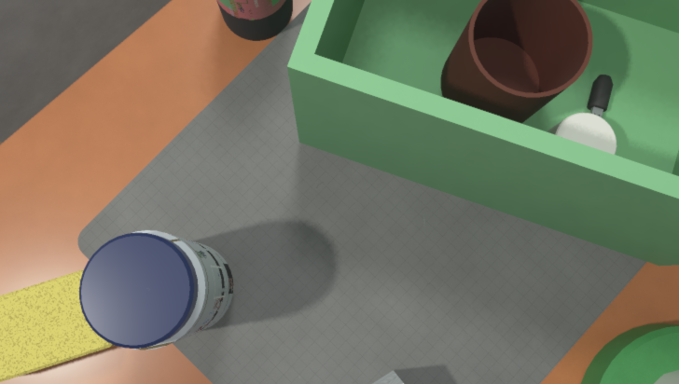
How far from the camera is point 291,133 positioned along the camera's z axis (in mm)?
477

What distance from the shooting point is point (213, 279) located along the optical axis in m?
0.369

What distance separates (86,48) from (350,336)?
0.775 m

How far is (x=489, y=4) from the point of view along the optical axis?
0.414m

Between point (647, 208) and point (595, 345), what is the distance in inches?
6.59

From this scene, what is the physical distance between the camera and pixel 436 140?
1.134ft

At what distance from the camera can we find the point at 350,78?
308 mm

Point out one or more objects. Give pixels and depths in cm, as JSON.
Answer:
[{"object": "plug", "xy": [600, 94], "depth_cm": 47.3}, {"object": "jar", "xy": [154, 289], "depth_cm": 32.1}, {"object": "sponge", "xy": [34, 328], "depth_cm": 41.2}]

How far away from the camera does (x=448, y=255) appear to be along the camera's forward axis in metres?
0.466

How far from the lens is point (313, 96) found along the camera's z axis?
0.343 meters

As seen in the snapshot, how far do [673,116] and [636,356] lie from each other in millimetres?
197

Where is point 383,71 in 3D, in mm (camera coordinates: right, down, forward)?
(36, -98, 484)

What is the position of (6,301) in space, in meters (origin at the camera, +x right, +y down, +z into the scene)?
(-0.240, 0.079, 0.414)

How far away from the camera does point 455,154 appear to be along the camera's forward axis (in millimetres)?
360

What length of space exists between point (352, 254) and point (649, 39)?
30.2 centimetres
